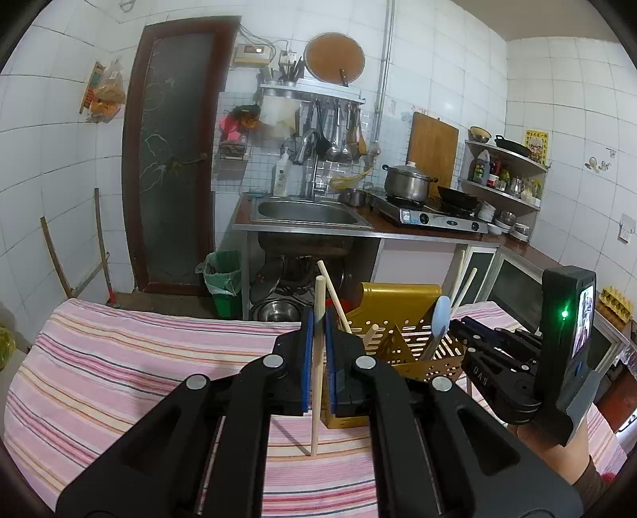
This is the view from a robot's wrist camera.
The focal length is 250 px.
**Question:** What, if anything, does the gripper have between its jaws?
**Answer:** It has a pale, upright wooden stick between its jaws.

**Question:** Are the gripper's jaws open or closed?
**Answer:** Mostly closed, with a small gap

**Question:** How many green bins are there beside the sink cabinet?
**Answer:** One

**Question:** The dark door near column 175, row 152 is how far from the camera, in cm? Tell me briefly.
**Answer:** Close to 118.3 centimetres.

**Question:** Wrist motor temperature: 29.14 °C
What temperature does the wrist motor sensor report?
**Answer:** The wrist motor sensor reports 29.14 °C.

